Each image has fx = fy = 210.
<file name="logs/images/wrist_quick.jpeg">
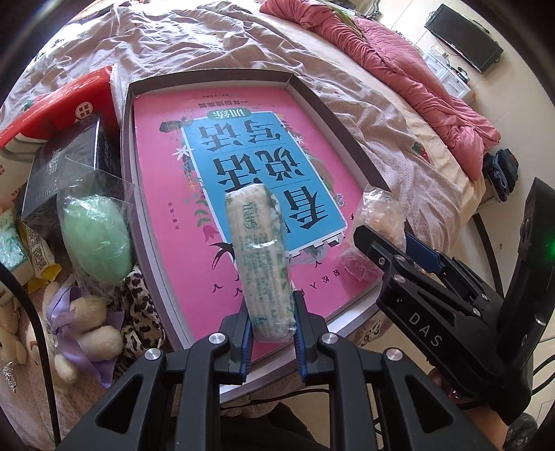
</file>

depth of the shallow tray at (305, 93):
23.6 cm
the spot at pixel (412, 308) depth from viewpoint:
8.2 cm
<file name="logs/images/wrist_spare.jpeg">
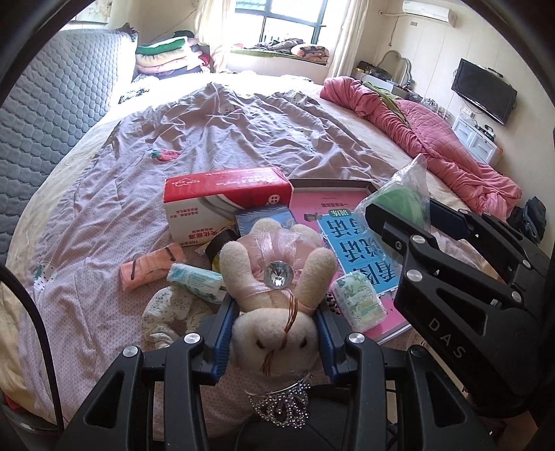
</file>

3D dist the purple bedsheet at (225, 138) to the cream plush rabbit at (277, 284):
50.6 cm
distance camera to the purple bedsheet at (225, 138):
49.9 cm
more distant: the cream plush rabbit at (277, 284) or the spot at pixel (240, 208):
The spot at pixel (240, 208)
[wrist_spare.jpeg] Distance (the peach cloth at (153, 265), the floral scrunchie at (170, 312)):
7.9 cm
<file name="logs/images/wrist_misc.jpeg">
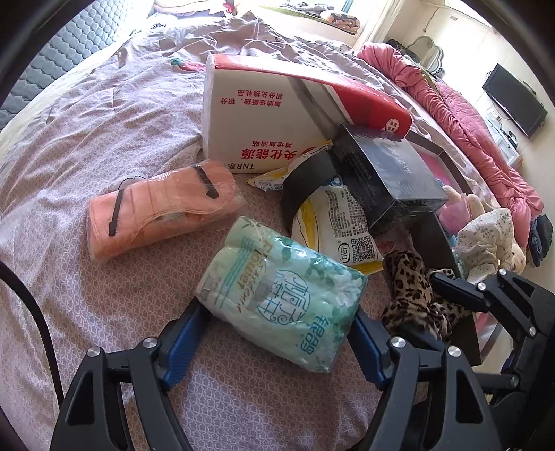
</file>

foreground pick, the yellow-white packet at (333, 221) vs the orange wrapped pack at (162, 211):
The orange wrapped pack
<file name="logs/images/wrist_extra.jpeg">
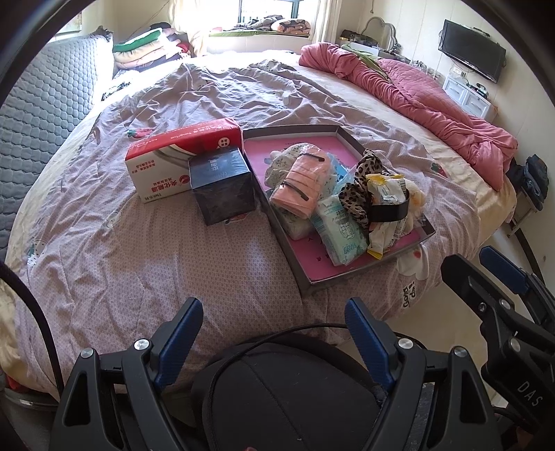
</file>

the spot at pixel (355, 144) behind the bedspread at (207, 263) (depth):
13.0 cm
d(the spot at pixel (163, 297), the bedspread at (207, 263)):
6.8 cm
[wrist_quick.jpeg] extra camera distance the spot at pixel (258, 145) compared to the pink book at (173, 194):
4.4 cm
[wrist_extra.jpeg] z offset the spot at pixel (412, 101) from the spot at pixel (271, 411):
44.9 cm
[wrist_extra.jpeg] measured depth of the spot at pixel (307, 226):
24.9 cm
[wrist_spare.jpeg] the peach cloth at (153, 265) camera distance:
24.2 cm
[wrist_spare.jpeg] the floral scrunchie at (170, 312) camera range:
19.7 cm
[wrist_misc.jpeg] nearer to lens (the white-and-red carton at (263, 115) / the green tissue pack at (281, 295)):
The green tissue pack
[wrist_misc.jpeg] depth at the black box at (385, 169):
11.5 cm
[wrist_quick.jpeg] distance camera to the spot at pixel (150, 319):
9.4 cm
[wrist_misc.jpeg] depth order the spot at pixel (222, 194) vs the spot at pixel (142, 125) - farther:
The spot at pixel (142, 125)
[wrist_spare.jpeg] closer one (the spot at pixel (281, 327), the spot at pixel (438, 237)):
The spot at pixel (281, 327)
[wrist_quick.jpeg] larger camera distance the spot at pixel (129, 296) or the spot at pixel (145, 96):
The spot at pixel (145, 96)
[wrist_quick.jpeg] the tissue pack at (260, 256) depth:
9.3 cm
